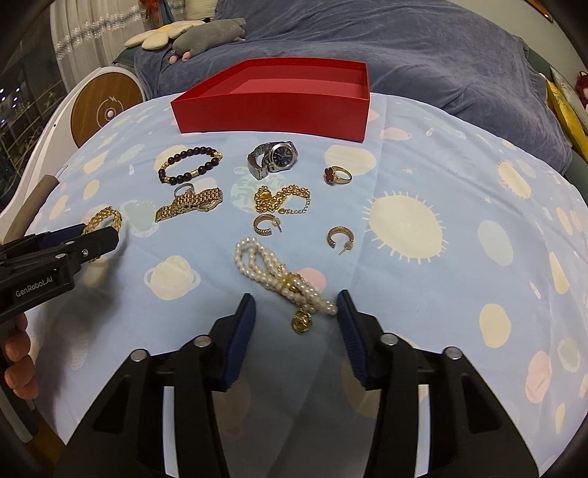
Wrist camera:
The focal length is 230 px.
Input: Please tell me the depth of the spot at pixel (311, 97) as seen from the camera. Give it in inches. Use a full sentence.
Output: The camera sees the spot at pixel (311, 97) at a depth of 7.7 in.
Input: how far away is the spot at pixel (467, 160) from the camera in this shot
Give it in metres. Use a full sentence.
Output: From the lens, the spot at pixel (467, 160) is about 0.199 m away.
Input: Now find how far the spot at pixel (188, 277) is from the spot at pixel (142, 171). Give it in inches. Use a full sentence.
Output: The 3D distance between the spot at pixel (142, 171) and the spot at pixel (188, 277) comes to 6.8 in.
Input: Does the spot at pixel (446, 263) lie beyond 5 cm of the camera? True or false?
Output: true
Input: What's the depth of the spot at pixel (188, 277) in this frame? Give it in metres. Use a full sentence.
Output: The spot at pixel (188, 277) appears at a camera distance of 0.137 m.
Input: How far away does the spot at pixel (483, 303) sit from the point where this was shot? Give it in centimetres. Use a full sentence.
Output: The distance between the lens and the spot at pixel (483, 303) is 11.2 cm.
